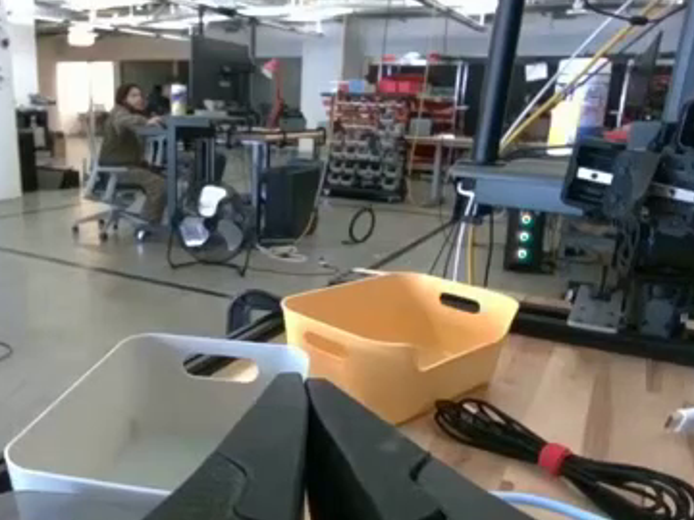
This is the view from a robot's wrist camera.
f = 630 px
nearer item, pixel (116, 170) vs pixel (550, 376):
pixel (550, 376)
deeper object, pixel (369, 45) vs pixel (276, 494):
pixel (369, 45)
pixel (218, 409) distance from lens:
43.7 centimetres
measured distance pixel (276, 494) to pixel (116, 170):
410.2 centimetres
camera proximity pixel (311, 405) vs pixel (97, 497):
pixel (311, 405)
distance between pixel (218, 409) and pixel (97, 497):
17.1 centimetres
